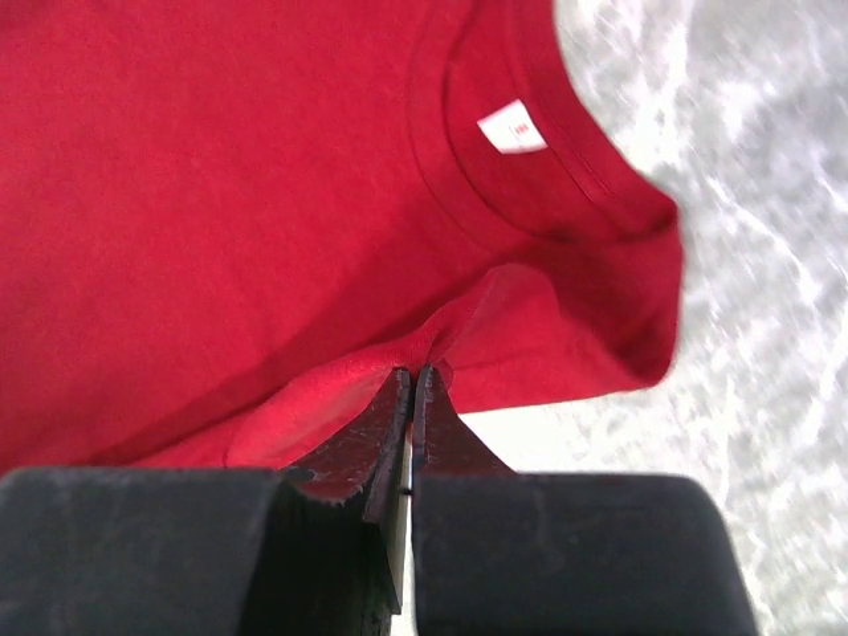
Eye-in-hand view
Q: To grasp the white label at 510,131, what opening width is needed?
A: 2.3 cm
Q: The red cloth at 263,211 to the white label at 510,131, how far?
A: 15.5 cm
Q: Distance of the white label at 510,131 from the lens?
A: 27.7 cm
